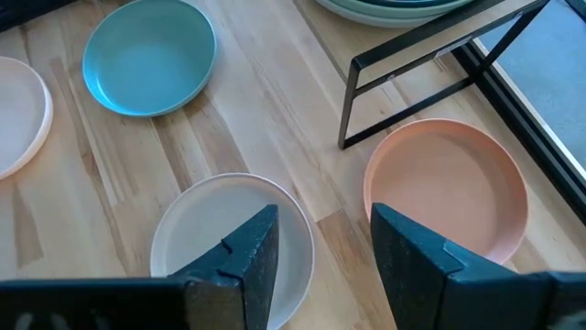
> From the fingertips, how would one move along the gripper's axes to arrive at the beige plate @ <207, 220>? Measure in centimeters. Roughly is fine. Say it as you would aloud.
twelve centimetres left, thirteen centimetres down, twenty-two centimetres forward
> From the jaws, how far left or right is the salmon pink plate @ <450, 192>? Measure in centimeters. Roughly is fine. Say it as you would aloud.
seventeen centimetres right
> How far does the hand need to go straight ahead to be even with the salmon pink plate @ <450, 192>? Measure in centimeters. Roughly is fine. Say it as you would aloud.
twenty-three centimetres
